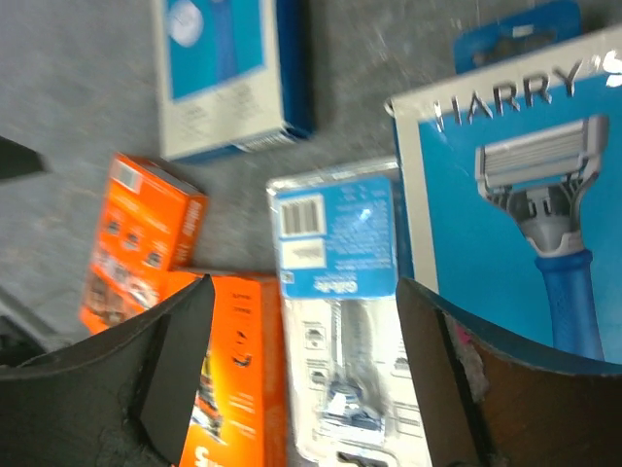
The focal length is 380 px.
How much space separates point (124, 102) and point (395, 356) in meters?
0.33

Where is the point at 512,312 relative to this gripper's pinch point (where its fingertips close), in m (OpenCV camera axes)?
(0.093, 0.014, 0.021)

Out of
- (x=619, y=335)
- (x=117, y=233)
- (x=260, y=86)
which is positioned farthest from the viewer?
(x=117, y=233)

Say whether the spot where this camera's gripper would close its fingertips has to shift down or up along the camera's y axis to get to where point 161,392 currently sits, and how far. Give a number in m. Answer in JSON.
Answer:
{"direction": "down", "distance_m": 0.020}

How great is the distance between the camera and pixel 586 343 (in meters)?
0.15

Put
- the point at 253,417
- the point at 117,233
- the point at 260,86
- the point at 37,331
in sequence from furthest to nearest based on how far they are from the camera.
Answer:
the point at 37,331 → the point at 117,233 → the point at 253,417 → the point at 260,86

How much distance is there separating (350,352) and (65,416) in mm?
204

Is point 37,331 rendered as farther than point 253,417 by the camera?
Yes

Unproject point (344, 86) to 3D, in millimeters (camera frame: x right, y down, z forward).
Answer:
(23, -95, 243)

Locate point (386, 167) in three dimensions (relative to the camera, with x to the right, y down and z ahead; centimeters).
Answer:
(4.6, -4.0, 22.8)

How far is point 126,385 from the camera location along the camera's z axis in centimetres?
7.8

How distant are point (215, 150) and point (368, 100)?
0.11 meters

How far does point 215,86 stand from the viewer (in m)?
0.26

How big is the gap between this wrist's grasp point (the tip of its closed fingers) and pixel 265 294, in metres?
0.12

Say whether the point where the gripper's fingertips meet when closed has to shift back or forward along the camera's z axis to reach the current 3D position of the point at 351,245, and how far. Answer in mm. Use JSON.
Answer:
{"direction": "forward", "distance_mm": 74}

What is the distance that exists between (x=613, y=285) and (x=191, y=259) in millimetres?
280

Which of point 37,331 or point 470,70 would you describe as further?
point 37,331

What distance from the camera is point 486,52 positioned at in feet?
0.57

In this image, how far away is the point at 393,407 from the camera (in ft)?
0.77

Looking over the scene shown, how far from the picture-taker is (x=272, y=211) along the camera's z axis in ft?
0.91

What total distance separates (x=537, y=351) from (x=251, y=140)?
0.20 meters

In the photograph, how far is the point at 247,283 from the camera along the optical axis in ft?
0.86

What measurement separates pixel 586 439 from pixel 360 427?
0.700ft

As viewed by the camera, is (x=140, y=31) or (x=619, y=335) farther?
(x=140, y=31)

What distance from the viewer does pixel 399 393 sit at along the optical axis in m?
0.23

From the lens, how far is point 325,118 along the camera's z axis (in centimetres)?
25.1

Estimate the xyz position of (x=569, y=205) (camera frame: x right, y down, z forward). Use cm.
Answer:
(10.8, -1.2, 15.6)
